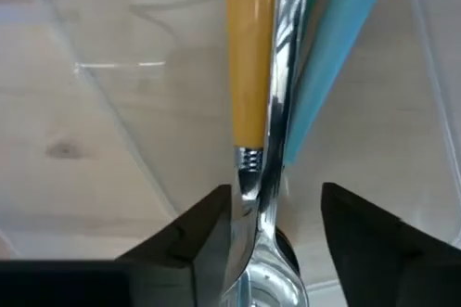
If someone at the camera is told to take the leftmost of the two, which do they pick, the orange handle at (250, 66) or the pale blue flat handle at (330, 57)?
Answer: the orange handle
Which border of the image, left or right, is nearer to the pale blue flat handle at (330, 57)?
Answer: right
